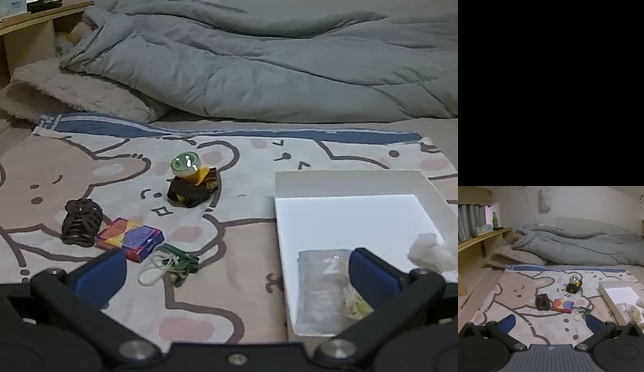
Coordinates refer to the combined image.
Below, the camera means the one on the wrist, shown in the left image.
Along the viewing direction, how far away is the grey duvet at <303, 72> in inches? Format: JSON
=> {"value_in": 35.4}
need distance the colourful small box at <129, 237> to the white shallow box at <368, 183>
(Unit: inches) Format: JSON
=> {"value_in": 15.9}
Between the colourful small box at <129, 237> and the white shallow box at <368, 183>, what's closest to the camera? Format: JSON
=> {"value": "colourful small box"}
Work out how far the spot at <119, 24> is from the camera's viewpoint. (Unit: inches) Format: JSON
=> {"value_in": 33.1}
